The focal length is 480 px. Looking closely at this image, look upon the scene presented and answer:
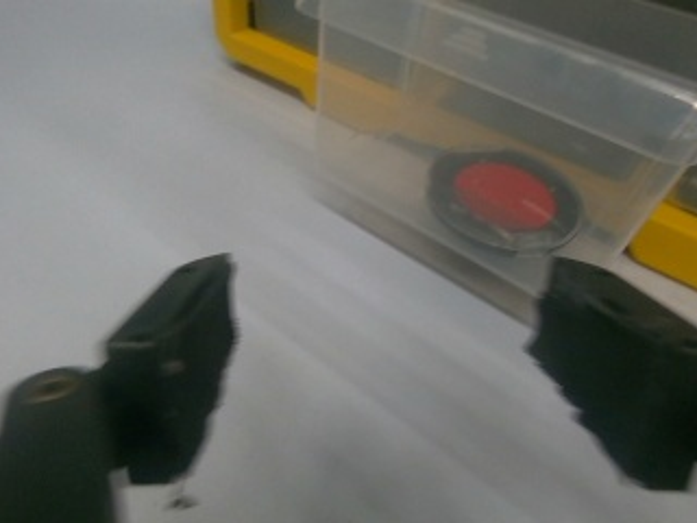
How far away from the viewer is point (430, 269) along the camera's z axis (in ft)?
0.665

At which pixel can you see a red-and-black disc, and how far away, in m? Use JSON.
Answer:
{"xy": [506, 201], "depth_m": 0.154}

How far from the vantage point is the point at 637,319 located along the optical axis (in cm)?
7.5

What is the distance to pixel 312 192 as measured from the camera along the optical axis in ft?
0.751

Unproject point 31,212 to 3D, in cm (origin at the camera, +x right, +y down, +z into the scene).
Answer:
(-13.5, -2.1, 19.7)

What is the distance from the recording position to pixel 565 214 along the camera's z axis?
14.5cm

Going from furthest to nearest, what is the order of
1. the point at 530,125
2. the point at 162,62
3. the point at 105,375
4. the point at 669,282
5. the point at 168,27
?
1. the point at 168,27
2. the point at 162,62
3. the point at 669,282
4. the point at 530,125
5. the point at 105,375

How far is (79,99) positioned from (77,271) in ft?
0.441

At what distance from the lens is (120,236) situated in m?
0.193

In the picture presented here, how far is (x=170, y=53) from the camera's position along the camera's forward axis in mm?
312

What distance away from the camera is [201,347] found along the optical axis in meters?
0.078

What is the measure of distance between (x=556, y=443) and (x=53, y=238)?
201 mm

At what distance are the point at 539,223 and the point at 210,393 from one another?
0.115 metres

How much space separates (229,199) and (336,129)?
0.219 feet

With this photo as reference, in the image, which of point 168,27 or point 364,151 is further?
point 168,27

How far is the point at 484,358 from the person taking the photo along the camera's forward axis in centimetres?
17.2

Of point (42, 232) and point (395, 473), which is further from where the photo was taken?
point (42, 232)

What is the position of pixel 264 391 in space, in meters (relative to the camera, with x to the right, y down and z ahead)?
(-0.027, 0.042, 0.154)
